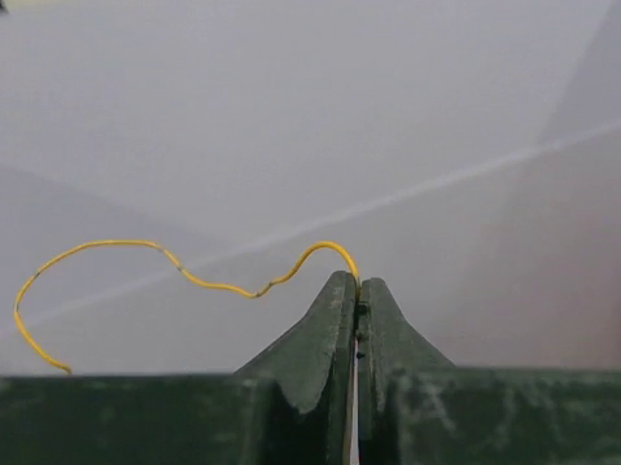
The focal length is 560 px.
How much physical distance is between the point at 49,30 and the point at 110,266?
0.283m

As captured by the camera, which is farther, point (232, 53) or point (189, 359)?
point (189, 359)

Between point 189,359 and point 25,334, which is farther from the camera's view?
point 189,359

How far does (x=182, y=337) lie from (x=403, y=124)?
0.413m

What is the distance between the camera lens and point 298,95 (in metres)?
0.735

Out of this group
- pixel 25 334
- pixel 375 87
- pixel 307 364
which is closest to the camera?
pixel 307 364

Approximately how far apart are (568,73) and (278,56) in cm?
44.9

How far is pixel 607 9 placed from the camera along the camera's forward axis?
819 mm

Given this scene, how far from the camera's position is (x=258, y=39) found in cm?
71.2

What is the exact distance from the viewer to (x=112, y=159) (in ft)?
2.285

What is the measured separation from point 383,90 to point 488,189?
0.724ft

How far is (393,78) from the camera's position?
2.493 feet

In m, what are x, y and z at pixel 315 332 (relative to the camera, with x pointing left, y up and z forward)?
(-0.001, -0.018, 0.102)

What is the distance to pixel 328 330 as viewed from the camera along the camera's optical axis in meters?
0.101

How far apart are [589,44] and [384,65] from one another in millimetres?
342

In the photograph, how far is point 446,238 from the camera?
81.6 cm

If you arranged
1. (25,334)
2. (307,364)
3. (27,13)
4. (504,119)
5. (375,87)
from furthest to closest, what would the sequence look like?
(504,119) > (375,87) > (25,334) > (27,13) > (307,364)

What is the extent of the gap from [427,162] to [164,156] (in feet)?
1.171

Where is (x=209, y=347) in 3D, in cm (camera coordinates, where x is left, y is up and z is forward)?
(13.1, -15.2, 76.1)

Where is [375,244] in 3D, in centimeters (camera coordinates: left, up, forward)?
(-9.4, -1.6, 79.3)

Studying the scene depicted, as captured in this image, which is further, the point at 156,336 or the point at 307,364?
the point at 156,336

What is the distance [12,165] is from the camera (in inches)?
26.55

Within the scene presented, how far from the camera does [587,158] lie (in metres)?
0.850
